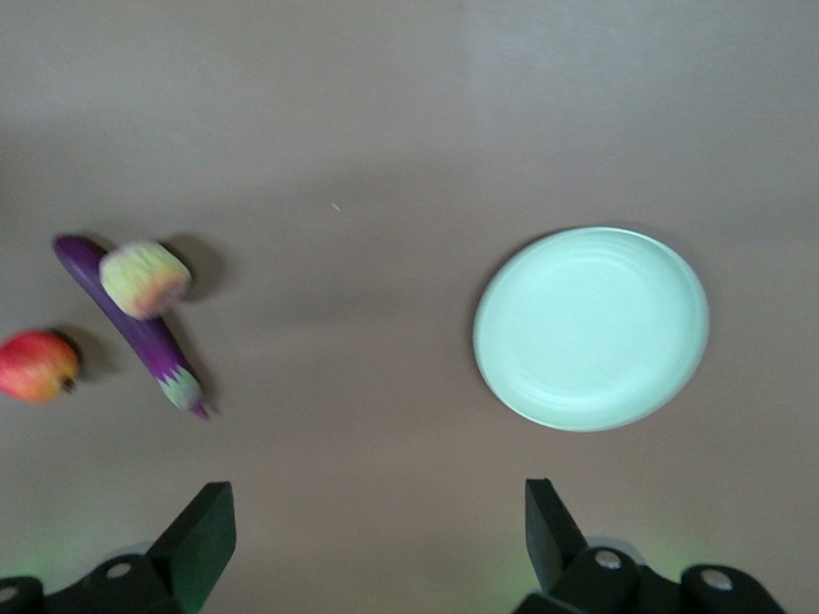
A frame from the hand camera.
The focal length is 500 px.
Straight-line range from the fingertips to the green plate at pixel <591, 328>: 403 mm.
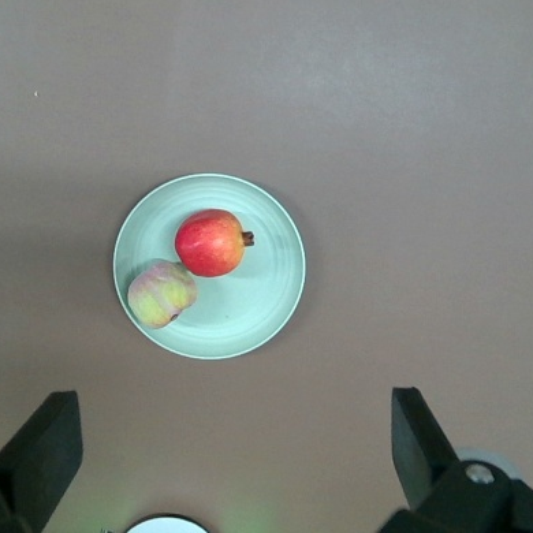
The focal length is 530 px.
Straight-line range from the fingertips to the apple at pixel <211, 241>: 391 mm.
